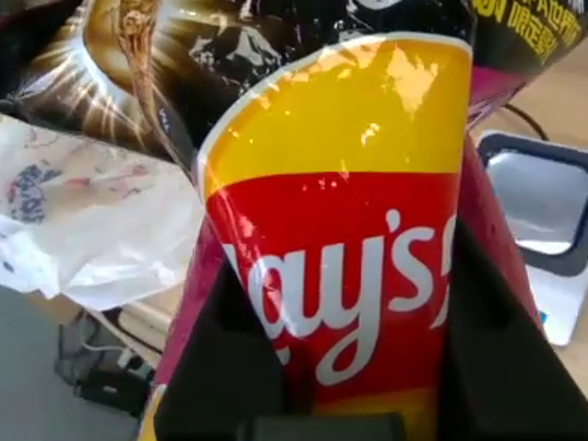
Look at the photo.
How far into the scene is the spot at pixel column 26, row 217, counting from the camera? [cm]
44.6 cm
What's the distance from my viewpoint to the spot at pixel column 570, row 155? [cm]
32.2 cm
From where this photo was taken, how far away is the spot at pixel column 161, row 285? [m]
0.405 m
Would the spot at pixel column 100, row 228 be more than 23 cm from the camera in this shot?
yes
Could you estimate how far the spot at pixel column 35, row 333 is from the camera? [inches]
68.0 in
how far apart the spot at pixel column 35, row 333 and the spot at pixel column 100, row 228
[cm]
157.5 cm
